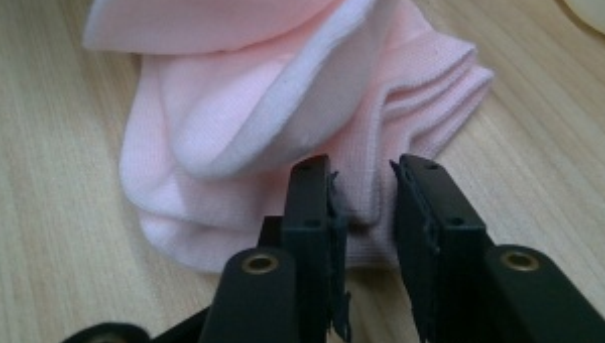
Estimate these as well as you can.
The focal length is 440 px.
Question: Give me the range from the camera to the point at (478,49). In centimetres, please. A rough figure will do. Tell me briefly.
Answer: The range from the camera to the point at (478,49) is 13 cm.

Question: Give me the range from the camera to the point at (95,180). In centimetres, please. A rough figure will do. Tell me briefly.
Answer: The range from the camera to the point at (95,180) is 12 cm.

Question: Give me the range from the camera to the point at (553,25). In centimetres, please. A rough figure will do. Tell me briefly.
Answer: The range from the camera to the point at (553,25) is 14 cm.

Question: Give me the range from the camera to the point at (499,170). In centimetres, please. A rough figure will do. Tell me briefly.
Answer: The range from the camera to the point at (499,170) is 12 cm.

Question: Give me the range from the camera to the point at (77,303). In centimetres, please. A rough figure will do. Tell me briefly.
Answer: The range from the camera to the point at (77,303) is 11 cm.

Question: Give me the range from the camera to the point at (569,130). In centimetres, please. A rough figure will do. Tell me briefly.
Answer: The range from the camera to the point at (569,130) is 12 cm.

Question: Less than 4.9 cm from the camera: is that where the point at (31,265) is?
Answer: No

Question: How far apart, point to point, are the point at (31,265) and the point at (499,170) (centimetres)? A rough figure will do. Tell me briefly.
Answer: The point at (499,170) lies at a distance from the point at (31,265) of about 12 cm.

